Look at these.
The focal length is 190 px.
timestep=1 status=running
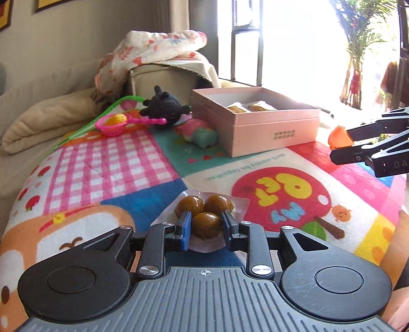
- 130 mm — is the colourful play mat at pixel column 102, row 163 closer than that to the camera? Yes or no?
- no
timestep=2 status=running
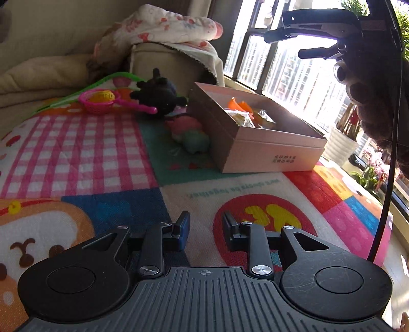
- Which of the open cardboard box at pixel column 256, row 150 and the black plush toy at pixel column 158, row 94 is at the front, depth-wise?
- I'd say the open cardboard box.
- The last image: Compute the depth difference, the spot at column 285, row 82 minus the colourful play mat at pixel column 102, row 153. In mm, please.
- Approximately 2113 mm.
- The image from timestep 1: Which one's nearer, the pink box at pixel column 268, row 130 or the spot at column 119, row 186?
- The spot at column 119, row 186 is nearer the lens.
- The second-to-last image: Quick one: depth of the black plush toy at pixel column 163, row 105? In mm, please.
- It's about 343 mm away.
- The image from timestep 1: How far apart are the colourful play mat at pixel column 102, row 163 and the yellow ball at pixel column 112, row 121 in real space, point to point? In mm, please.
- Roughly 113 mm in a straight line.
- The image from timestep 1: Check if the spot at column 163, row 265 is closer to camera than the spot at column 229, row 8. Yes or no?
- yes
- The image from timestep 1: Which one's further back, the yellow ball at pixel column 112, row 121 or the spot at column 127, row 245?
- the yellow ball at pixel column 112, row 121
